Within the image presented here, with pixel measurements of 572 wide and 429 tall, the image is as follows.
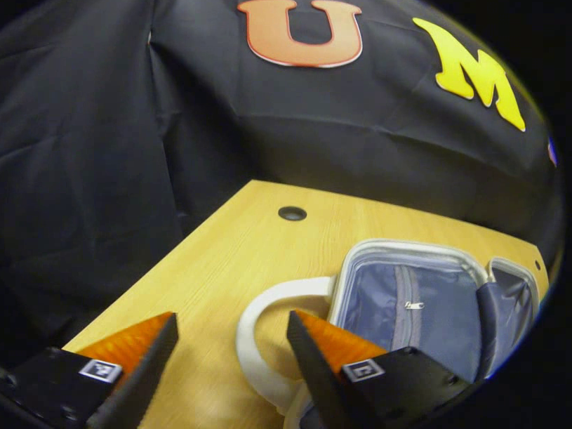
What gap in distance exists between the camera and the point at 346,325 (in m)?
0.149

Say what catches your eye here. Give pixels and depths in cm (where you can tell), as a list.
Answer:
- tabletop (212, 263): 23.6 cm
- shared open suitcase (422, 305)

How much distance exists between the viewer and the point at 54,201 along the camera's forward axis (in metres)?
0.280

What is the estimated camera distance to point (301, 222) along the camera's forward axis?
0.349 metres

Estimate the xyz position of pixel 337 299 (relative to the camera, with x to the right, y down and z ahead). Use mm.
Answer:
(40, 69, 149)

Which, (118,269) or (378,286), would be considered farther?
(118,269)

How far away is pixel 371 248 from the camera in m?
0.206

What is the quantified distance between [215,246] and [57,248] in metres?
0.435

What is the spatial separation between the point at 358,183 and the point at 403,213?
12.5 centimetres

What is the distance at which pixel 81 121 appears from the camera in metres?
0.280

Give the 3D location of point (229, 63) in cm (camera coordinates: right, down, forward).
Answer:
(-10.5, -40.1, 39.3)

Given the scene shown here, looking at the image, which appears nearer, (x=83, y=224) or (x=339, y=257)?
(x=339, y=257)

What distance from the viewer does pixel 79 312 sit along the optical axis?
14.33 inches

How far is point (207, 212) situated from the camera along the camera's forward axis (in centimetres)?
59.6

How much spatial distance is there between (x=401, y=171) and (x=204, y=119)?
46.8 centimetres

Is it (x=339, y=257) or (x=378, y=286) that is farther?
(x=339, y=257)

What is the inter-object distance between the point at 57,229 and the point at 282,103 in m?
0.603

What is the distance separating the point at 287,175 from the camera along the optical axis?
1.680 feet
